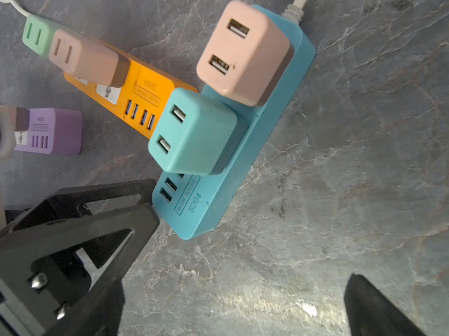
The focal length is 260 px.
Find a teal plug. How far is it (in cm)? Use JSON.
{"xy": [199, 130], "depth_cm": 13.8}
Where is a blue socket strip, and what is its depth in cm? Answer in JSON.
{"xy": [191, 200], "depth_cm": 19.0}
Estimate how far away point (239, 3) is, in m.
0.124
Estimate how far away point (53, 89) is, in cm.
35.1
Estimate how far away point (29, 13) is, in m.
0.390
